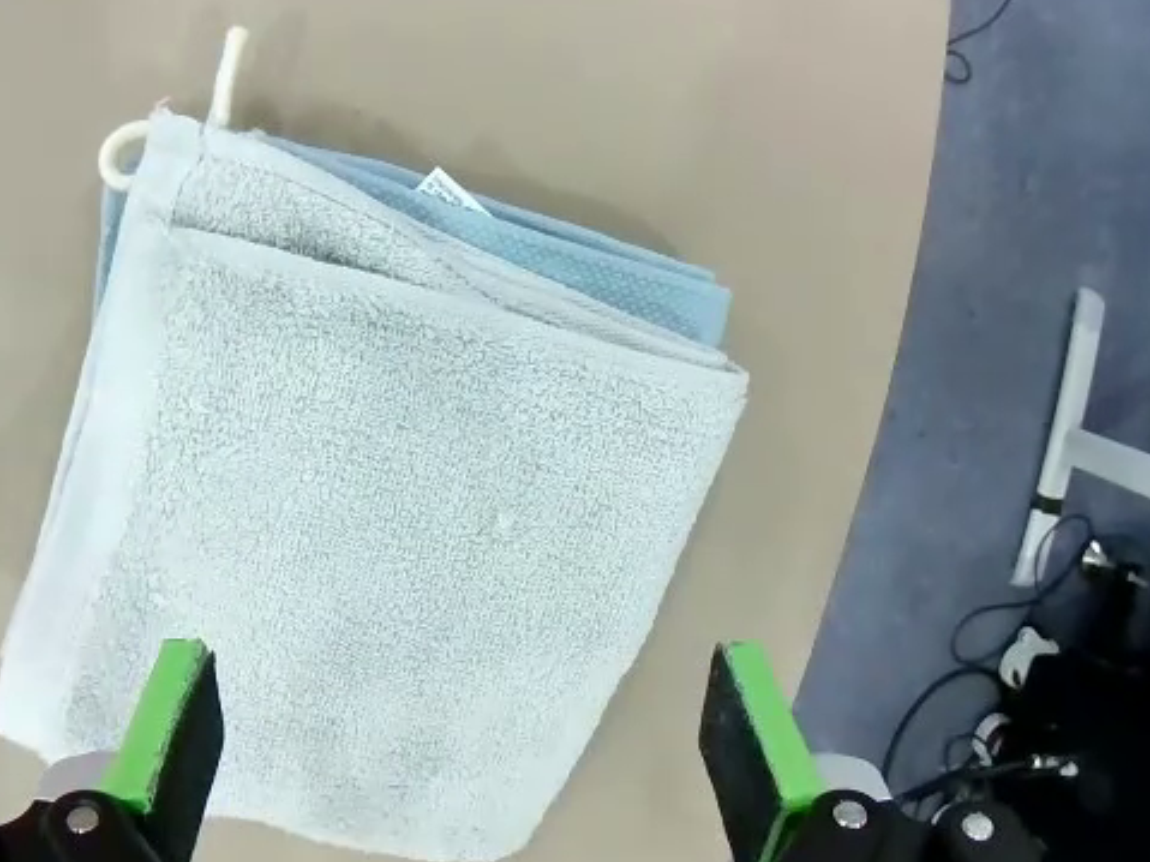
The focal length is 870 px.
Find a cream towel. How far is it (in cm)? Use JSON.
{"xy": [394, 534], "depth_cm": 23.5}
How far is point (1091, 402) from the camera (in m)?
1.203
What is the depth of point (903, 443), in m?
1.196
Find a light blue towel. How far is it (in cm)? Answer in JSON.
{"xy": [623, 274], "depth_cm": 22.9}
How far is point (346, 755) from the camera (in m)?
0.245
